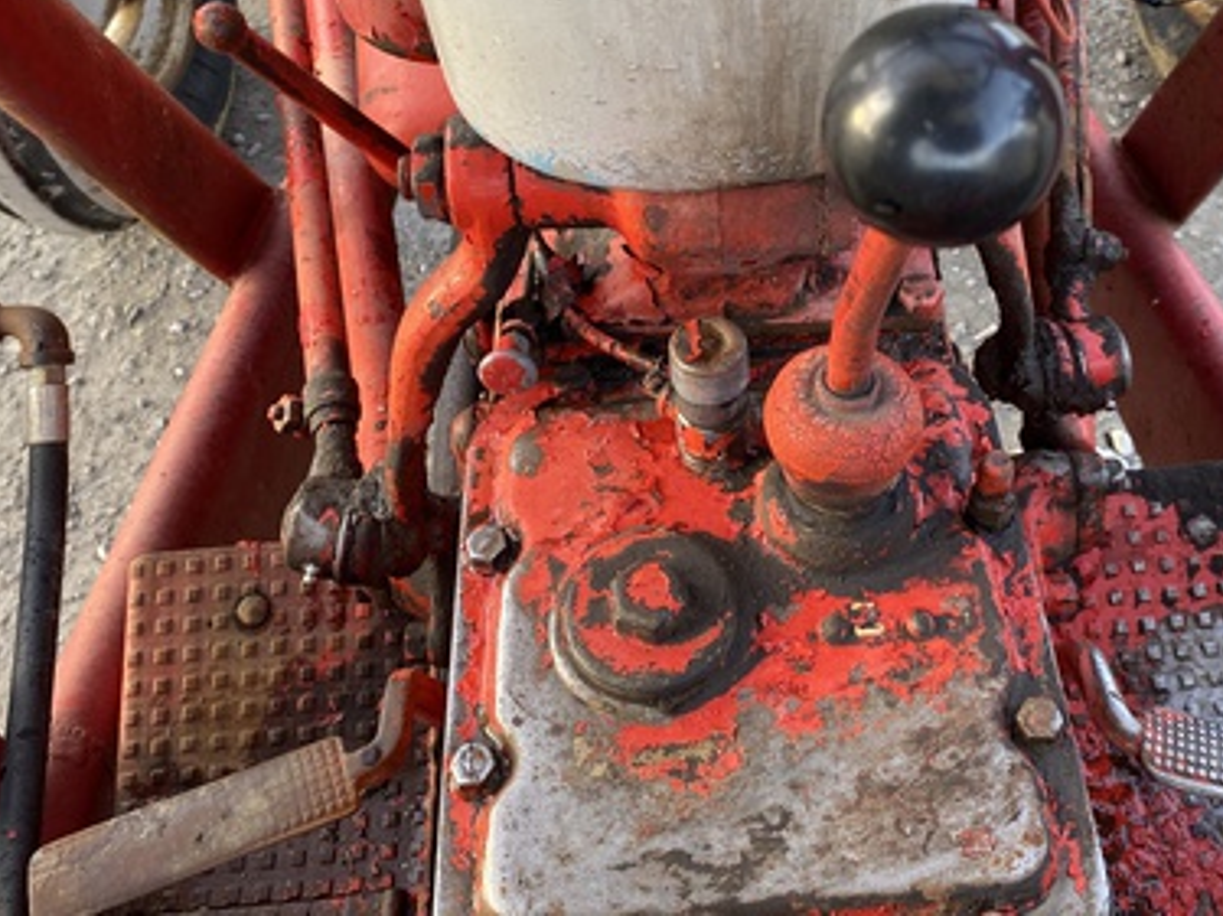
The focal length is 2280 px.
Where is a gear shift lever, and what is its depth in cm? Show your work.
Position in the image: (914, 184)
Endpoints: (810, 503), (980, 14)
Size in pixels = √((980 - 810)² + (503 - 14)²) = 518 px
True size ≈ 21.5 cm
Depth = focal length · true size / size in pixels = 2280 · 21.5 / 518 = 94.6 cm
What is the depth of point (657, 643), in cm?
116.5
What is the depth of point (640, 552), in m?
1.192
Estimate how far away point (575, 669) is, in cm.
116.9
